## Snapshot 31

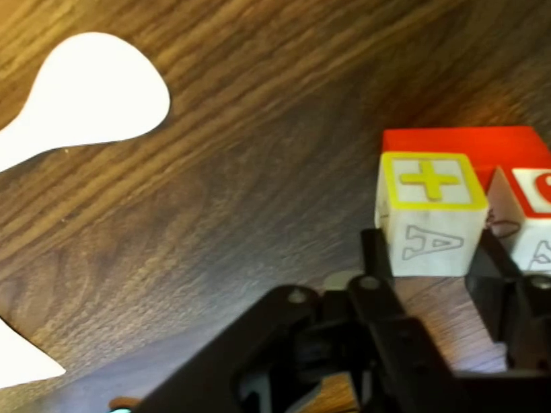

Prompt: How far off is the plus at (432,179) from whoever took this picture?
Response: 149mm

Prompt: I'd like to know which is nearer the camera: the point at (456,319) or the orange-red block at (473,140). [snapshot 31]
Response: the orange-red block at (473,140)

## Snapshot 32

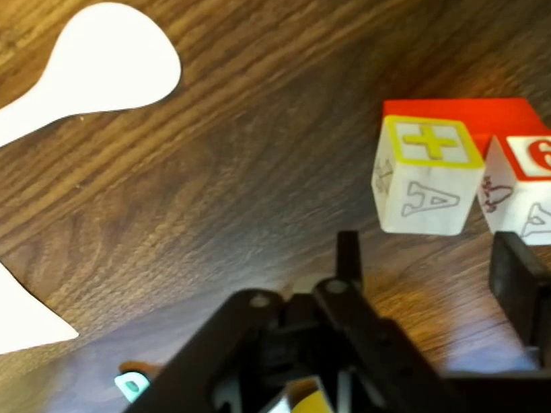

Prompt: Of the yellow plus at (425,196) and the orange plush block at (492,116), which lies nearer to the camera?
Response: the yellow plus

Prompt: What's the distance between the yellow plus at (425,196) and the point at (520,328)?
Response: 49mm

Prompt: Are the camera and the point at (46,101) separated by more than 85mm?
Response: yep

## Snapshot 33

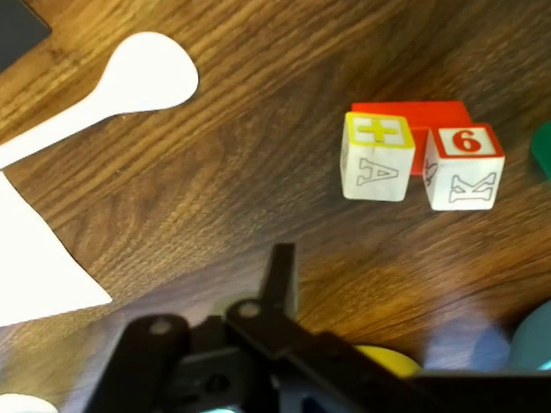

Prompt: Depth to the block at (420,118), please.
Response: 241mm

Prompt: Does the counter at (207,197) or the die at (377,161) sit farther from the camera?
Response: the counter

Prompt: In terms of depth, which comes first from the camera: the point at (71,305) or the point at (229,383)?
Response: the point at (229,383)

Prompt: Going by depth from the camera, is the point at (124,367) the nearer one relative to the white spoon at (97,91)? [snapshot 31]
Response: nope

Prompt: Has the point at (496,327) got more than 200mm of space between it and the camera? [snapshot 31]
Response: nope

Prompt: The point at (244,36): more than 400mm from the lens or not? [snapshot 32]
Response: nope

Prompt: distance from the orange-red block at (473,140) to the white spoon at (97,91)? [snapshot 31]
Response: 134mm

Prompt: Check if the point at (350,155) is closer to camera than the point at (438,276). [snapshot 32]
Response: yep

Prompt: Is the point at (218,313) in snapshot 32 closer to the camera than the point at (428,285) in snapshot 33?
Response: yep

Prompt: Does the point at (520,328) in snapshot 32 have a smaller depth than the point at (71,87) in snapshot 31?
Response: yep

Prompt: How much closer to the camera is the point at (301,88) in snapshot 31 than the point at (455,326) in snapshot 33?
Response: 197mm

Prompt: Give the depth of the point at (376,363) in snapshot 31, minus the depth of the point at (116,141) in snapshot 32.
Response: -123mm

